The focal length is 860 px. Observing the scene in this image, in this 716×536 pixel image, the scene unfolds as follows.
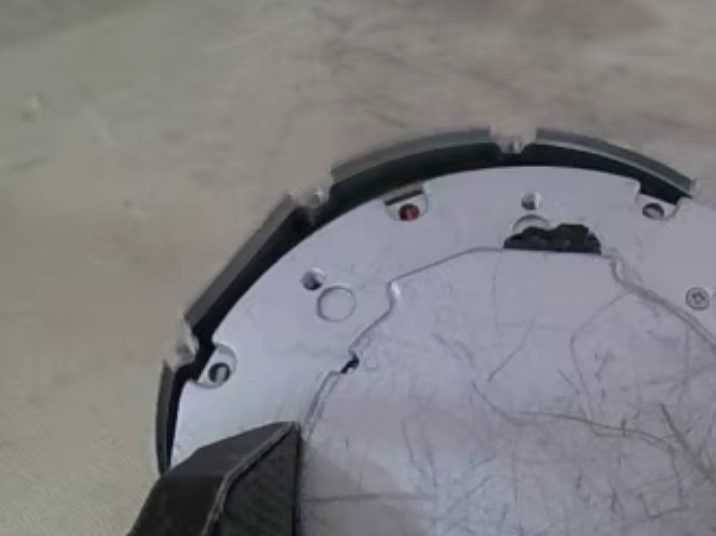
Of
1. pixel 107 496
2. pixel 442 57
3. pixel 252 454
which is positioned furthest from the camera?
pixel 442 57

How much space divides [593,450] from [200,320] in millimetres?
56

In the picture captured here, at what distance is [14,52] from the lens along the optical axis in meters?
0.251

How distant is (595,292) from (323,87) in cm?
12.4

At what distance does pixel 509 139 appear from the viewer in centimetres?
13.5

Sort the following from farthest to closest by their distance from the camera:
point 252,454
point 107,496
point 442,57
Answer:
point 442,57
point 107,496
point 252,454

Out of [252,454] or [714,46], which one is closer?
[252,454]

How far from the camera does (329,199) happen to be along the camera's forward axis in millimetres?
133

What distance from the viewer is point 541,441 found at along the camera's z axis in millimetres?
98

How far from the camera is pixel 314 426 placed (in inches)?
4.07

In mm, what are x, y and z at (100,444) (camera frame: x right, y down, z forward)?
(-49, 34, 166)

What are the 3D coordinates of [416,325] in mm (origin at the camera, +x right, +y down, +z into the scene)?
(7, 7, 107)

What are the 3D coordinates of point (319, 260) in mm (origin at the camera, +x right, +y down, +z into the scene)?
(-5, -1, 117)

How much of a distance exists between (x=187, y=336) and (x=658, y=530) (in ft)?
0.218

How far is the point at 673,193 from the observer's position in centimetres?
12.1

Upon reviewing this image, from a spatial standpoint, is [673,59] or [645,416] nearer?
[645,416]

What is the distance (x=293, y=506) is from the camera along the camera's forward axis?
0.097 m

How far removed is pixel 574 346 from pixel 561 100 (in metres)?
0.105

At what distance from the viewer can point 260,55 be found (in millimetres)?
227

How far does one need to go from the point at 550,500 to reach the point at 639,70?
0.428 feet

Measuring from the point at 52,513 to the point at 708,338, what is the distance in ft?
0.395

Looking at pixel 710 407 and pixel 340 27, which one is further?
pixel 340 27

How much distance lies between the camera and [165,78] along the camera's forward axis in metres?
0.229
